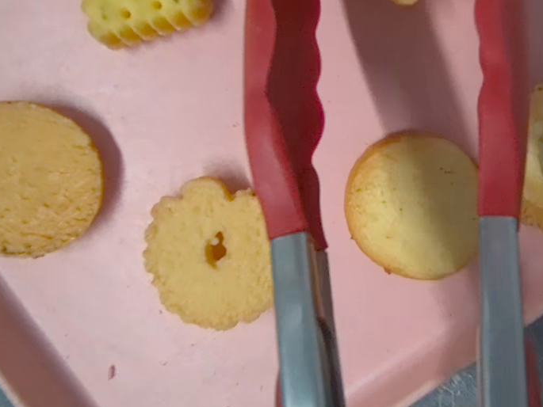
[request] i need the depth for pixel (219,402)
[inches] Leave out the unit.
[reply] 6.9
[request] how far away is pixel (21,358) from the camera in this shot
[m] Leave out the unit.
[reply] 0.181
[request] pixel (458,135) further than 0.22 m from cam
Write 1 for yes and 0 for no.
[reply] 0
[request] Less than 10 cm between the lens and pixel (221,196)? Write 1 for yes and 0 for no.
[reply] 0
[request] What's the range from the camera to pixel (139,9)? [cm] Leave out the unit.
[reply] 15.3
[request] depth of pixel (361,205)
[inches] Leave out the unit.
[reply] 6.0
